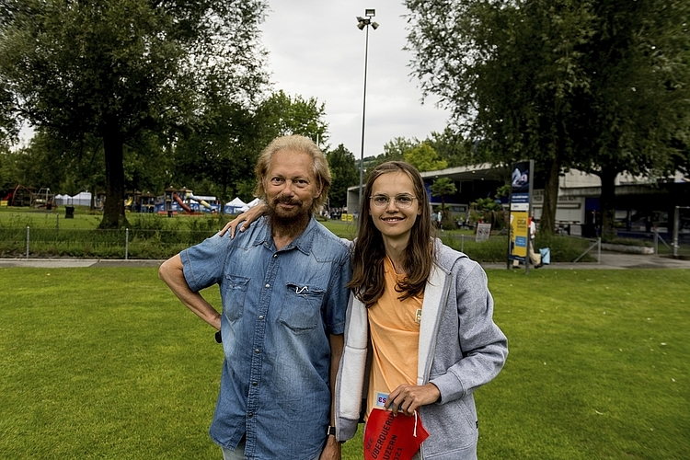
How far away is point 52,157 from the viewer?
23.2 meters

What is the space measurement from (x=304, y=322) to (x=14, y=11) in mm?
21495

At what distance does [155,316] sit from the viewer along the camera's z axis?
8602 millimetres

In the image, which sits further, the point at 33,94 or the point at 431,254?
the point at 33,94

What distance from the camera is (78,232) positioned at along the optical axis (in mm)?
17250

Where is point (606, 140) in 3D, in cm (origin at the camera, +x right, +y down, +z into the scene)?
(1044, -358, 2016)

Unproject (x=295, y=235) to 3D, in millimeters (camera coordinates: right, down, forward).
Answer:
(-225, 23, 2314)

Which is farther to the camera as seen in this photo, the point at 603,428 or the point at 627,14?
the point at 627,14

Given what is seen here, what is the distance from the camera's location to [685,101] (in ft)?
60.3

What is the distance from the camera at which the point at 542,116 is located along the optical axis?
20.9 m

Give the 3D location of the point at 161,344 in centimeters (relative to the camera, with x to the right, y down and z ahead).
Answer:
(-253, 158, 695)

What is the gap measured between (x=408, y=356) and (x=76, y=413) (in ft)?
12.9

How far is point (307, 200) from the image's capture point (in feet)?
7.54

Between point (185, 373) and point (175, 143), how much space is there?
20.6m

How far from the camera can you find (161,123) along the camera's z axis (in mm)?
20141

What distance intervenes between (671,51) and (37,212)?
56835 mm

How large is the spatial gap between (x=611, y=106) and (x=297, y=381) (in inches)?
807

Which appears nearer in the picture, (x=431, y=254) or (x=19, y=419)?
(x=431, y=254)

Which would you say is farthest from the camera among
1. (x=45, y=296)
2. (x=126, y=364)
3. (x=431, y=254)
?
(x=45, y=296)

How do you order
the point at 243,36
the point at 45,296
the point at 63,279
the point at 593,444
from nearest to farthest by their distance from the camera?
the point at 593,444 → the point at 45,296 → the point at 63,279 → the point at 243,36

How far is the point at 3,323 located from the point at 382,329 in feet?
26.1

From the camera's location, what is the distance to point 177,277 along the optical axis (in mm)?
2455

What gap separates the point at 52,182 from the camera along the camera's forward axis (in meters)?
65.6
